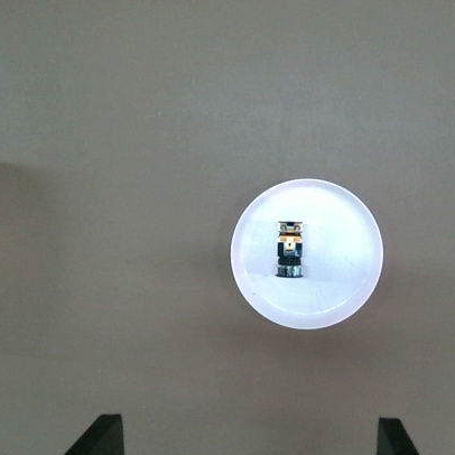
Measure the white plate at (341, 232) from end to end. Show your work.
Real size ≈ 18.6 cm
Endpoints: (231, 254), (382, 254)
Size in the image = 382 − 231 = 151 px
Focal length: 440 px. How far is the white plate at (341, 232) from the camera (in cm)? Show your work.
Depth = focal length × real size / size in the image = 440 × 18.6 / 151 = 54.2 cm
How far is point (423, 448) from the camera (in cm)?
58.6
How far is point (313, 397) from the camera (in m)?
0.582
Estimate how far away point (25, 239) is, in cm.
56.4
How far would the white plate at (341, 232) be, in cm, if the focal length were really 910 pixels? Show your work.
Depth = focal length × real size / size in the image = 910 × 18.6 / 151 = 112.1 cm
